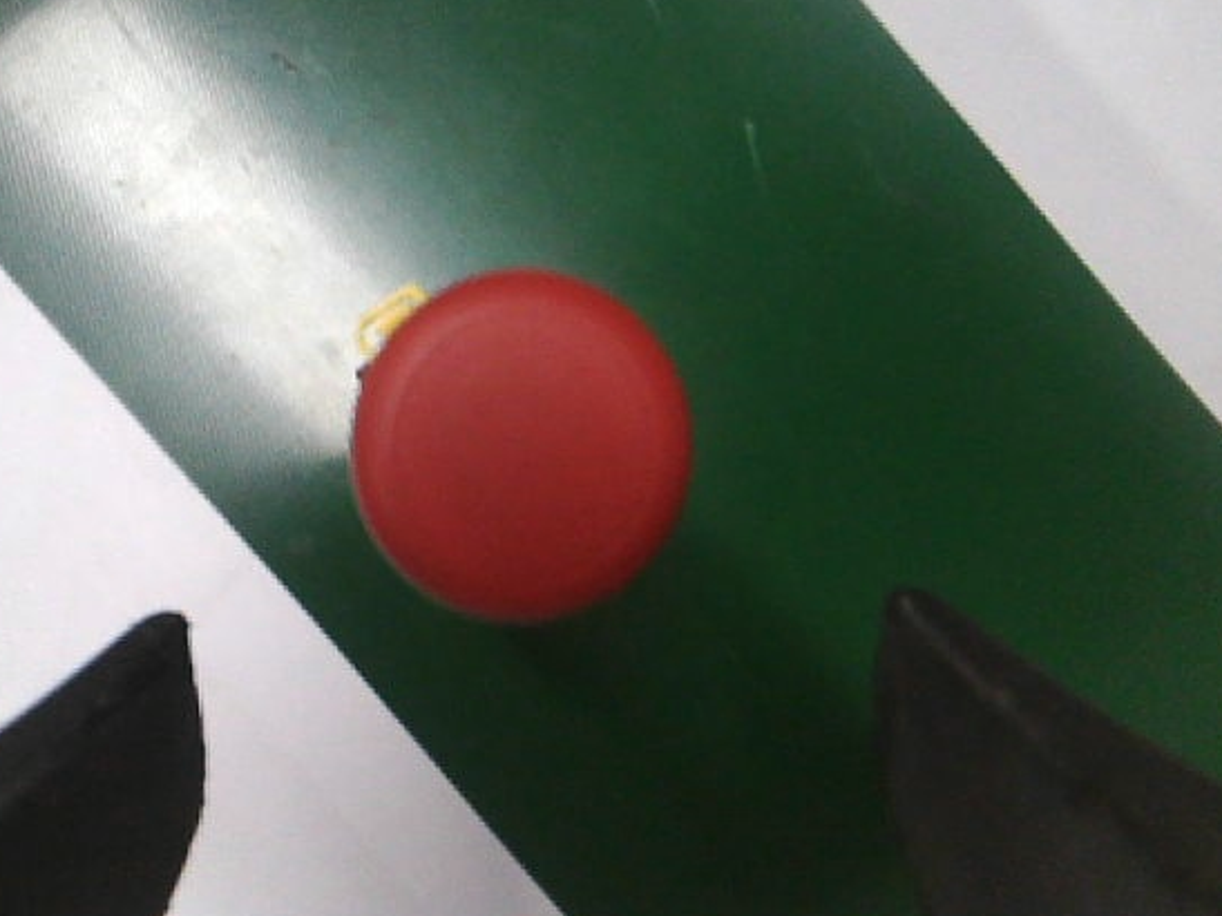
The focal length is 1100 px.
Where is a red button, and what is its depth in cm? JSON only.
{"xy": [521, 414], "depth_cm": 10.7}
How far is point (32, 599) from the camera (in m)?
0.253
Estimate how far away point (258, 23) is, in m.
0.195
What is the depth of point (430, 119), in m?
0.197
